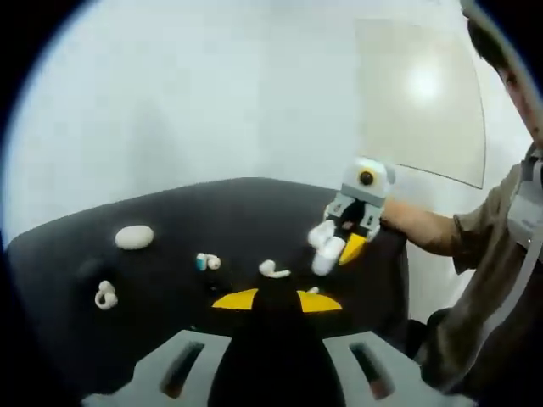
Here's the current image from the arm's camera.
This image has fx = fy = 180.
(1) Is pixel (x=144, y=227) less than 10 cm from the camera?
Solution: no
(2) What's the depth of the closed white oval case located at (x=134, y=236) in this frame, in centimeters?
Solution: Depth: 18.2 cm.
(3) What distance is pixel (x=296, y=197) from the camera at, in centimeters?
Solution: Somewhere near 52.7 cm.
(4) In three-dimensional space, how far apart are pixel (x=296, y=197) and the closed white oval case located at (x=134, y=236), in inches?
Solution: approx 16.9 in
